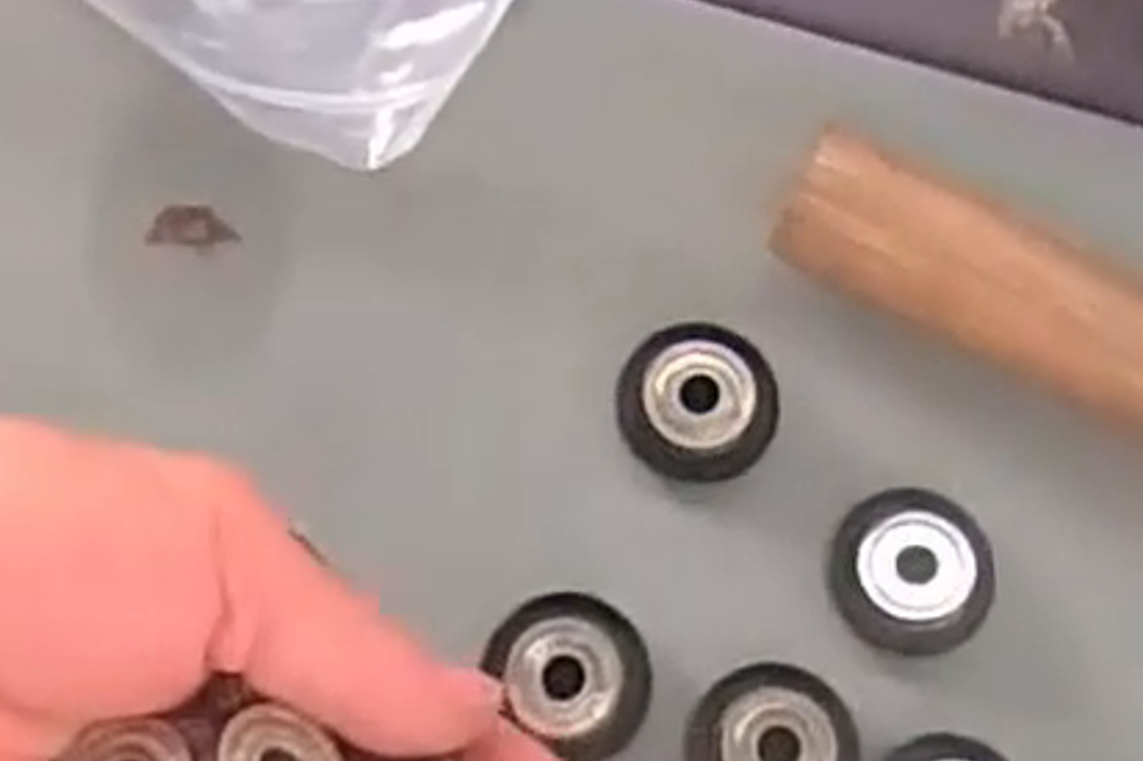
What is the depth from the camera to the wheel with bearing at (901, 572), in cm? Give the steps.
Edges: (911, 487), (911, 656)
Real size across the line of sight ≈ 3.3 cm
Size in the image = 656 − 487 = 169 px
Focal length ≈ 1780 px
Depth = focal length × real size / size in the image = 1780 × 3.3 / 169 = 34.8 cm
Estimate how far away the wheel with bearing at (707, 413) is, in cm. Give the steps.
Edges: (615, 404), (779, 404)
Real size across the line of sight ≈ 3.3 cm
Size in the image = 779 − 615 = 164 px
Depth = focal length × real size / size in the image = 1780 × 3.3 / 164 = 35.8 cm
